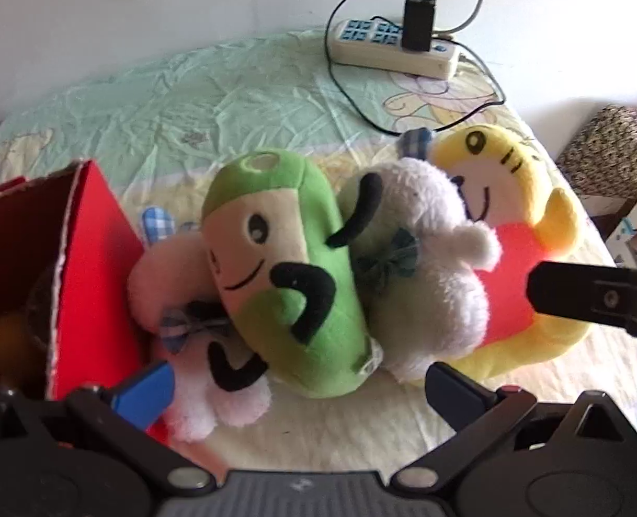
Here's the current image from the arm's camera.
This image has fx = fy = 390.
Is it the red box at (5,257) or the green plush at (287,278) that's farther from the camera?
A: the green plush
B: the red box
B: the red box
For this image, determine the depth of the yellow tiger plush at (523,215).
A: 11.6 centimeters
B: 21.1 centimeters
B: 21.1 centimeters
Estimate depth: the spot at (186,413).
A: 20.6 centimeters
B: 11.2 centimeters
A: 20.6 centimeters
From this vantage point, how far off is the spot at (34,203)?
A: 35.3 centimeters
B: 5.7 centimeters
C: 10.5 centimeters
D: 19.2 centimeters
D: 19.2 centimeters
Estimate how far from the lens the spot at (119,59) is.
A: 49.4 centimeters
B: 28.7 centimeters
A: 49.4 centimeters
